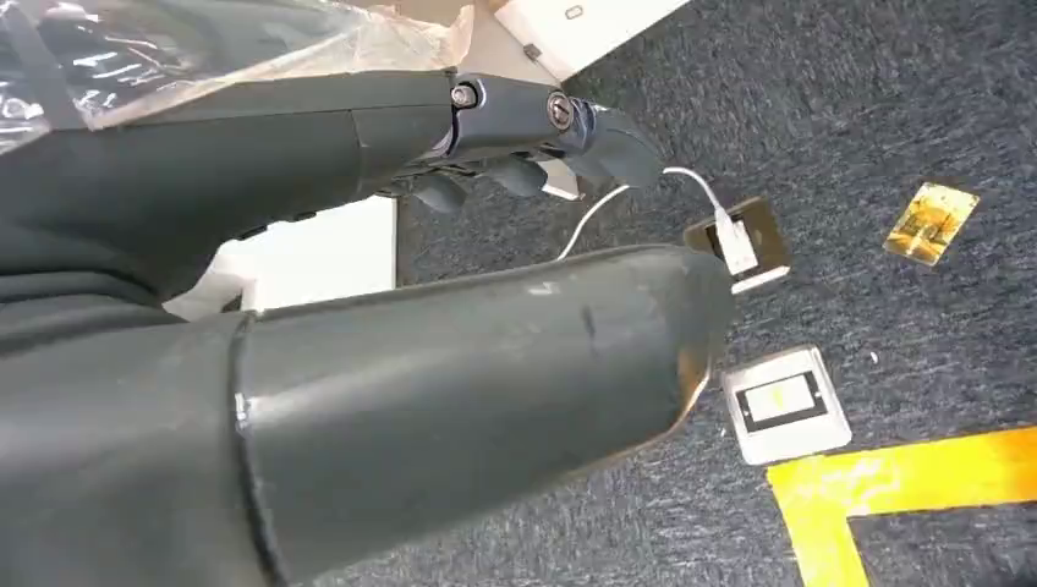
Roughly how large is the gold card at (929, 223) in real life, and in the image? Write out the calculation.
Real size ≈ 8.7 cm
Edge pixels: (907, 257), (953, 188)
Size in pixels = √((953 − 907)² + (257 − 188)²) = 83 px
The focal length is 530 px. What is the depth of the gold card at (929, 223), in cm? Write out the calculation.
Depth = focal length × real size / size in pixels = 530 × 8.7 / 83 = 55.6 cm
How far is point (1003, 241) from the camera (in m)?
0.51
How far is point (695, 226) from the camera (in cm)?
70.7
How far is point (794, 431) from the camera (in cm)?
57.6
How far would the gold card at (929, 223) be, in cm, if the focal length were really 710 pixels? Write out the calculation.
Depth = focal length × real size / size in pixels = 710 × 8.7 / 83 = 74.4 cm
